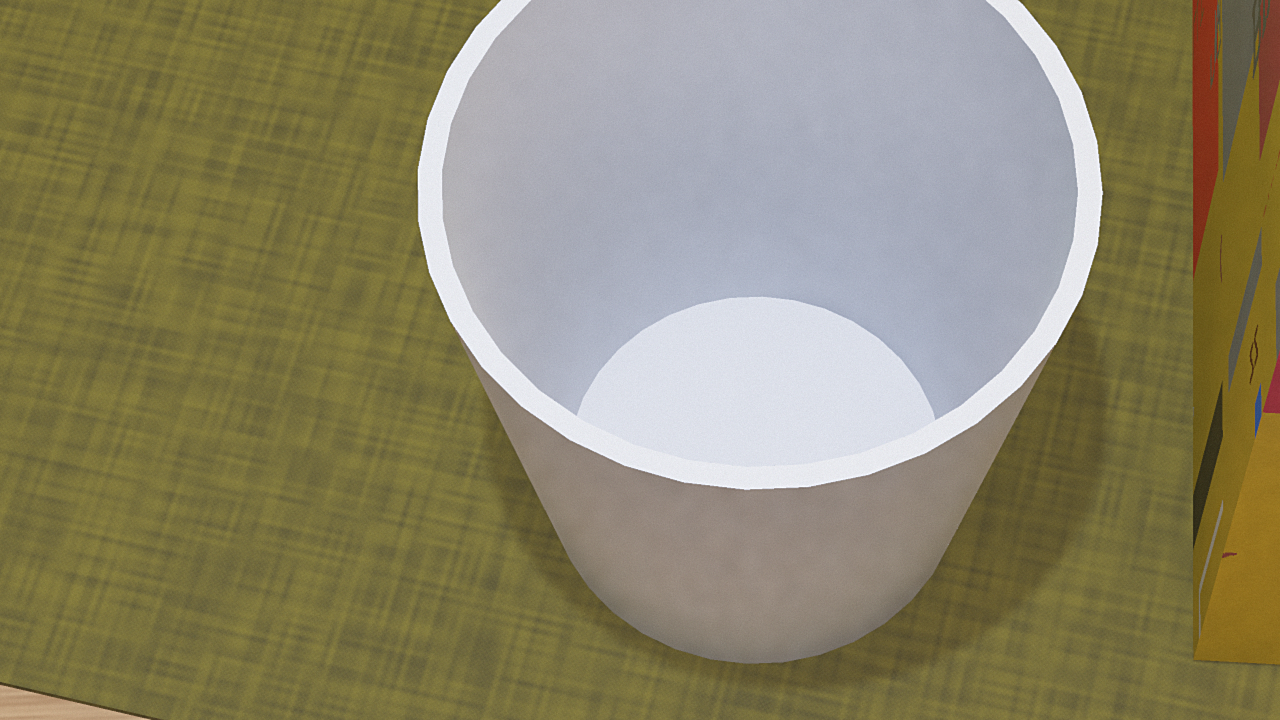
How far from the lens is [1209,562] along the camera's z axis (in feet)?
1.661

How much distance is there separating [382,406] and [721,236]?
0.056 m

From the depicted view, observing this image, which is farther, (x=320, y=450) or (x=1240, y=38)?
(x=320, y=450)

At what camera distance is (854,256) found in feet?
1.747

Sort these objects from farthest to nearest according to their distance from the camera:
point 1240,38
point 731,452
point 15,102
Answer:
1. point 15,102
2. point 731,452
3. point 1240,38

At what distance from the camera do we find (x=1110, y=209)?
557 mm

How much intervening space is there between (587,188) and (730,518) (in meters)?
0.073

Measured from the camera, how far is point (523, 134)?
1.613 feet

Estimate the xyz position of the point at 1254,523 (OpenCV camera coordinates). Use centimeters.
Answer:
(8.0, 2.1, 48.1)

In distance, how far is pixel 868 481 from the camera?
17.62 inches

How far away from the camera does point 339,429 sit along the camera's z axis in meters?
0.542

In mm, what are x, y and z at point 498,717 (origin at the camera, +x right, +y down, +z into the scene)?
(-20, 50, 521)

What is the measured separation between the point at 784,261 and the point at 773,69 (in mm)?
42

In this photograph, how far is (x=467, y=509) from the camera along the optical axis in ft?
1.758

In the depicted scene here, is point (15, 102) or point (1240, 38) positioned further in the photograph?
point (15, 102)

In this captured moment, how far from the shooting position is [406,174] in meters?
0.562
